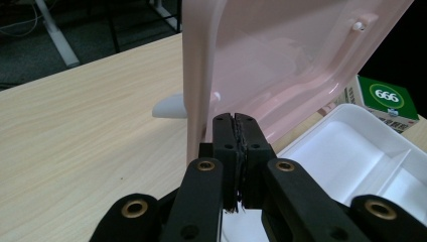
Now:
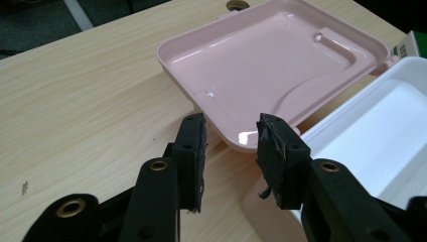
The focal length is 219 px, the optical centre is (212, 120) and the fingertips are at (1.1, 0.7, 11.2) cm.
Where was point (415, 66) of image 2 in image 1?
[351, 111]
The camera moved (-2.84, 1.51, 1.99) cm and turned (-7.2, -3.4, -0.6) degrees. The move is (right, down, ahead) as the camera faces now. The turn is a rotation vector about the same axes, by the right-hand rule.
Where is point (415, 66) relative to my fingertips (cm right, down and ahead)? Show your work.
Same point in image 1: (351, 111)
Lens distortion: small
With the camera's turn undone = (351, 111) rotated by (7.2, 3.4, 0.6) degrees = (372, 84)
Disparity in x = 372 − 415 = -43 px
Pixels from centre = 372 − 212 = 160 px
Depth = (focal length × move right − pixels from centre × move ahead) / disparity = (219 × (-2.84) − 160 × 1.99) / (-43) = (-621.96 − 318.4) / (-43) = -940.36 / (-43) = 21.9 cm
Right of the camera ≈ 20.5 cm
Down from the camera ≈ -5.5 cm
Offset = (right, down, depth) − fingertips = (20.5, -5.5, 21.9) − (1.1, 0.7, 11.2) = (19.4, -6.2, 10.7) cm
Between the fingers? no
